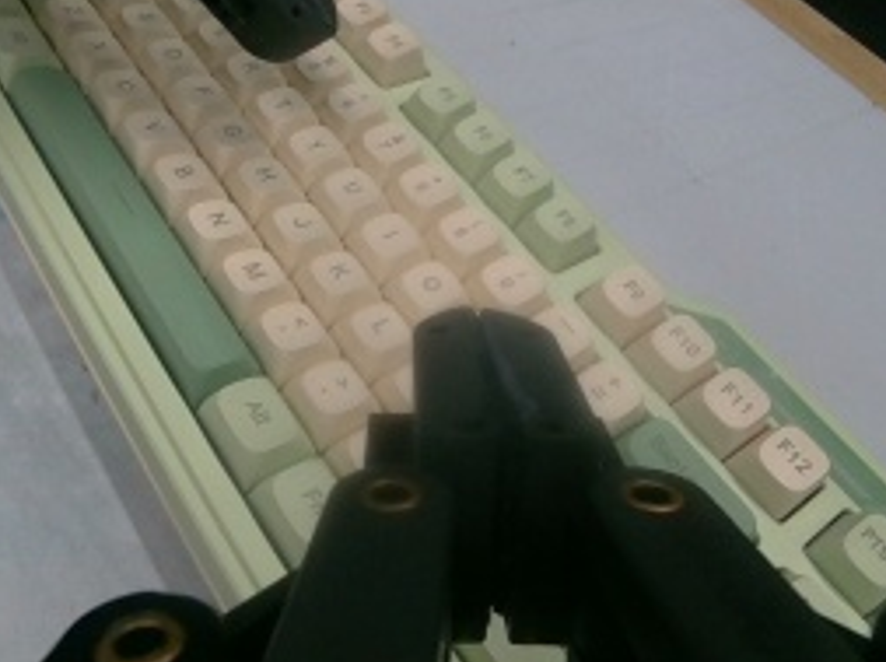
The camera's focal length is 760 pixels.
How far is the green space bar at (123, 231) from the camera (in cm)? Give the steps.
Physical size: about 1.7 cm
Endpoints: (97, 248), (156, 211)
Apparent size = sqrt((156 - 97)^2 + (248 - 211)^2) = 70 px
Distance = focal length * physical size / apparent size = 760 * 1.7 / 70 = 18.5 cm
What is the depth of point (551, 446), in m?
0.080
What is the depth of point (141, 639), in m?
0.061
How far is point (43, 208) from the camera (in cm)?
19.4
